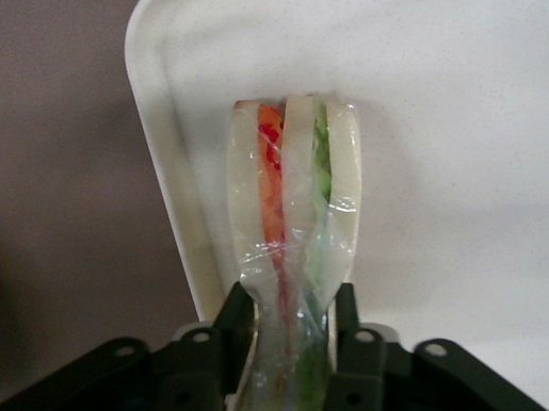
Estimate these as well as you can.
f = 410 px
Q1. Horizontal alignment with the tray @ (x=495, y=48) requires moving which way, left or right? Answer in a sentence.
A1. For alignment with the tray, the direction of travel is right.

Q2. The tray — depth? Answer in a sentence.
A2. The camera sees the tray at a depth of 6.5 inches.

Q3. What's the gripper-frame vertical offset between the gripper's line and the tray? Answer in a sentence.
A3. In the tool frame, the tray's up/down displacement from the approach line is 3.9 inches up.

